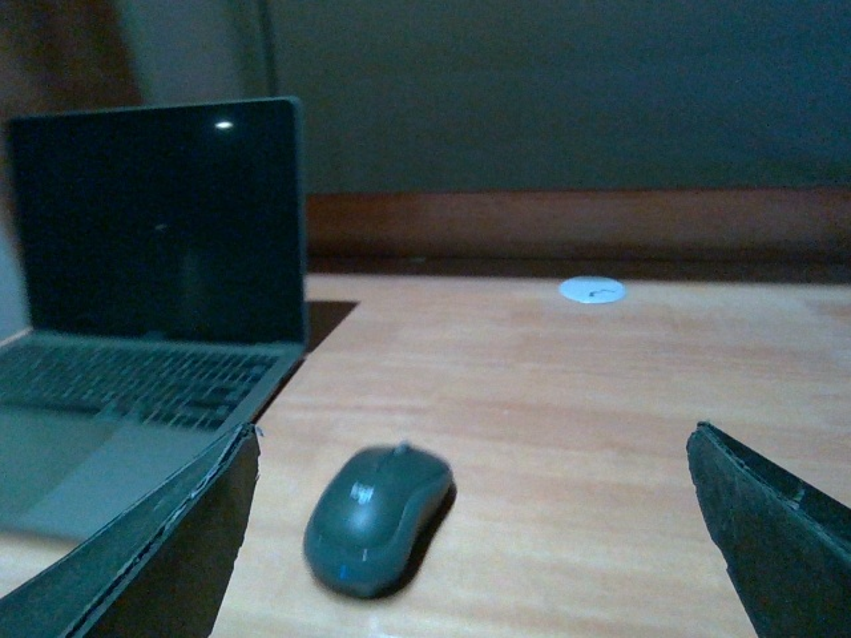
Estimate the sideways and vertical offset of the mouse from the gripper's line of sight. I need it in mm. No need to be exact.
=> 30 mm left, 132 mm down
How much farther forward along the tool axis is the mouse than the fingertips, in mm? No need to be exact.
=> about 93 mm
